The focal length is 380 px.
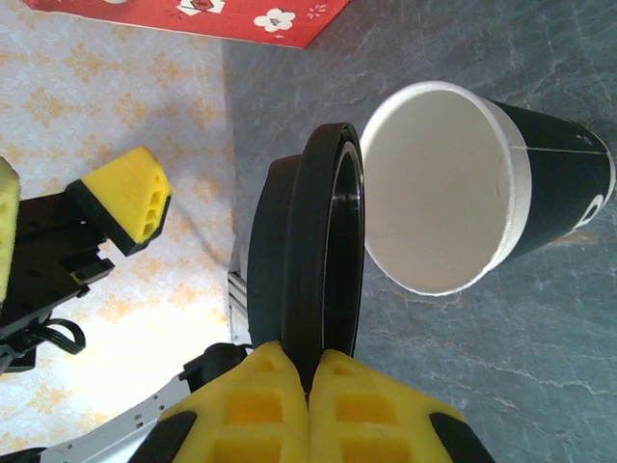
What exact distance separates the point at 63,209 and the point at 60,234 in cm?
1.8

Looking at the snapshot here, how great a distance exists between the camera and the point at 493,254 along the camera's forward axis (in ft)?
0.429

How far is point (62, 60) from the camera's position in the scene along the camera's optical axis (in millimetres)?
594

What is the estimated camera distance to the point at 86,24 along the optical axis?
23.72 inches

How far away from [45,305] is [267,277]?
0.565 feet

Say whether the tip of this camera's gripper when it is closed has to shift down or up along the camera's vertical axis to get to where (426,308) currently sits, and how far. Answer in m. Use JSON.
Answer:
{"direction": "down", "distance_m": 0.031}

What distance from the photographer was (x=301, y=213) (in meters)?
0.091

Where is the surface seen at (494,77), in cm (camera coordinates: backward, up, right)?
(-23.7, 9.5, 11.5)

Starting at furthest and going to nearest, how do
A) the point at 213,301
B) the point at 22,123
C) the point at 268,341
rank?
1. the point at 213,301
2. the point at 22,123
3. the point at 268,341

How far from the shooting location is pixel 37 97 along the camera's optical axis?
0.586 m

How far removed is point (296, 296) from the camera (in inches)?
3.38

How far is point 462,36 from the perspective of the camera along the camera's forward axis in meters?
0.252

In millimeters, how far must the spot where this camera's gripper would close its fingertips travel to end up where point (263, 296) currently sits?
23

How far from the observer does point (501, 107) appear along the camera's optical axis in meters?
0.138

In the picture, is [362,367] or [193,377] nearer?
[362,367]

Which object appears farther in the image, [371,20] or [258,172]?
[258,172]

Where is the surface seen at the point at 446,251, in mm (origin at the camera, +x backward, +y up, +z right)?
(-150, -9, 54)

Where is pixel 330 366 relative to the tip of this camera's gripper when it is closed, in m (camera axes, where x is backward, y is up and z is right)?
(0.012, 0.005, 0.003)

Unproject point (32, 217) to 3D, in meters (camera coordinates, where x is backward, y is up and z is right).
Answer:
(-0.229, 0.007, -0.172)

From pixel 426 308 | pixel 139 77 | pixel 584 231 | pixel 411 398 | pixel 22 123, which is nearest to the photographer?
pixel 411 398

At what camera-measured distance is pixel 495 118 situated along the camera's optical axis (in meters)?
0.124

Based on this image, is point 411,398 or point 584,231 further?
point 584,231

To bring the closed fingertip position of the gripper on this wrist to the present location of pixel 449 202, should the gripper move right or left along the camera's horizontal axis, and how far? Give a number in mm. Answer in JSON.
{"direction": "right", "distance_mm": 53}

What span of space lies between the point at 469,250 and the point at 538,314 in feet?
0.423

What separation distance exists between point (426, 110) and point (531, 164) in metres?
0.043

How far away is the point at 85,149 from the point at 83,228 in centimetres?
45.8

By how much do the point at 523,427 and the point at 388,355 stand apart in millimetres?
132
